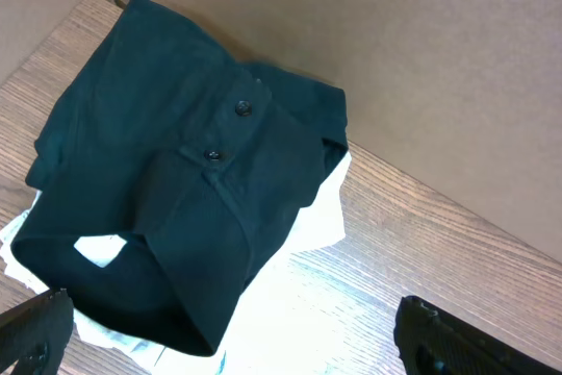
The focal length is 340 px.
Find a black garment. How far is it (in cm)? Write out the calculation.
Pixel: (192, 141)
Opposite edges: (81, 310), (242, 64)
Size in pixels = √((242 - 81)² + (310 - 64)²) = 294 px
Real size ≈ 20.4 cm
Distance from the camera = focal length × real size / size in pixels = 340 × 20.4 / 294 = 23.6 cm
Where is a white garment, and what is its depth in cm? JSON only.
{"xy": [316, 230], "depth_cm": 33.0}
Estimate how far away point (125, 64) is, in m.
0.254
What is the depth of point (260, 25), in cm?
32.8
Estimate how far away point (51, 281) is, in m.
0.231
